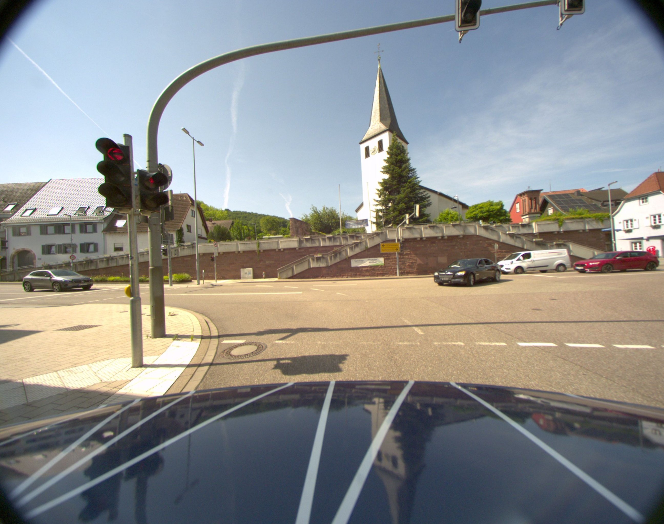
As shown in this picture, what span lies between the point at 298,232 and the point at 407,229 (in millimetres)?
16293

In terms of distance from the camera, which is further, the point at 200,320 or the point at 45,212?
the point at 45,212

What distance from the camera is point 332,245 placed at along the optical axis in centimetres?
2771

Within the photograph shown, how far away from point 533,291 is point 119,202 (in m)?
14.2

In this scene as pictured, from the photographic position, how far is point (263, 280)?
90.4ft

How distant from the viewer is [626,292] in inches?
368

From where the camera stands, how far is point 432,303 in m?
8.77

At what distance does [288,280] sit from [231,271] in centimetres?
867

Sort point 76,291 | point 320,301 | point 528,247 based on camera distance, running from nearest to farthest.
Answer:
point 320,301, point 76,291, point 528,247

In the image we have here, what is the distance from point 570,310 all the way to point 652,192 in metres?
36.9

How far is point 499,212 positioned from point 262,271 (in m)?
30.4

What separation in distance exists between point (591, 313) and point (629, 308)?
1789mm

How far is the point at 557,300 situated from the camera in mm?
8357

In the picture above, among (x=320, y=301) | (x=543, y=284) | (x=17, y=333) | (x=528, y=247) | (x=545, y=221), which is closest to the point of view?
(x=17, y=333)

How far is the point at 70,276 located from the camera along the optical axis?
1808 cm

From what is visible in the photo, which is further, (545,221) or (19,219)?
(19,219)

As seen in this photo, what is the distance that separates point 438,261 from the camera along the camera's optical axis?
24.3 meters

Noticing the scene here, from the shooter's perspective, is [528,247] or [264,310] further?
[528,247]

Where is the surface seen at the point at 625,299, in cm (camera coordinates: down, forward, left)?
(121, 813, -1018)

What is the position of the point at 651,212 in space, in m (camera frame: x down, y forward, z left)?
(-6.04, 27.08, -37.01)

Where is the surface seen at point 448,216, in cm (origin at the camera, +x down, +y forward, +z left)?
(-767, 3678, -1825)

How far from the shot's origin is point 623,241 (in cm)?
3017

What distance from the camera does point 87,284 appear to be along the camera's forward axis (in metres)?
17.2
